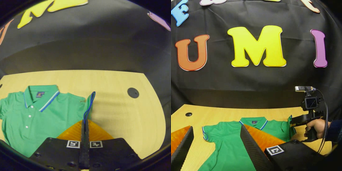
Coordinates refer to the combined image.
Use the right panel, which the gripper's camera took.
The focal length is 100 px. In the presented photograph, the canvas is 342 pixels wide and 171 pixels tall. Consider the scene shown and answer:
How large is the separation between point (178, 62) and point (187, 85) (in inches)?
8.77

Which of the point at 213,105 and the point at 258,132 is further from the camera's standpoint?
the point at 213,105

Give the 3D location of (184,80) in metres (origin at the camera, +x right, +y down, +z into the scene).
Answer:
(-0.539, -0.042, 0.601)

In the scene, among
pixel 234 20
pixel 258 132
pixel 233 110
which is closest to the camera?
pixel 258 132

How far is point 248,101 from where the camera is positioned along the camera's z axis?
68.8cm

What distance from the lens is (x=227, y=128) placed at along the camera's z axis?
49.4 cm

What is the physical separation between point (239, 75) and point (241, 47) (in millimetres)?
206

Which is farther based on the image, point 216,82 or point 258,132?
point 216,82

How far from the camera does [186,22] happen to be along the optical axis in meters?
0.484

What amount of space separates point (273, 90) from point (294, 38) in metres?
0.419

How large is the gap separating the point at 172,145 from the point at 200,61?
2.163 ft

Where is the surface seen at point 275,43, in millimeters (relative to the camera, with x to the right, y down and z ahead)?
(138, -285, 566)

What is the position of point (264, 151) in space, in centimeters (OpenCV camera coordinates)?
(1.6, 7.4, 8.2)

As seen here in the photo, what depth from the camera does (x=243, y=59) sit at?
58.8 centimetres

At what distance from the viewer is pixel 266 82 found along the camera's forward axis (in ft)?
2.074

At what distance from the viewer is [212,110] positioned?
0.644 m

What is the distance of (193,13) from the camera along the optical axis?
1.529ft

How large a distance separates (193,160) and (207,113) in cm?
40.4

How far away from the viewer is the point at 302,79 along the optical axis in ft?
2.077

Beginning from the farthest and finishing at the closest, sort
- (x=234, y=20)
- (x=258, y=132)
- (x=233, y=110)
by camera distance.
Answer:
(x=233, y=110)
(x=234, y=20)
(x=258, y=132)

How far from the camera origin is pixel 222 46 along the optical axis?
1.856ft

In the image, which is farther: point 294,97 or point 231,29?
point 294,97

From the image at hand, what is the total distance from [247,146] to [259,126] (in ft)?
1.475
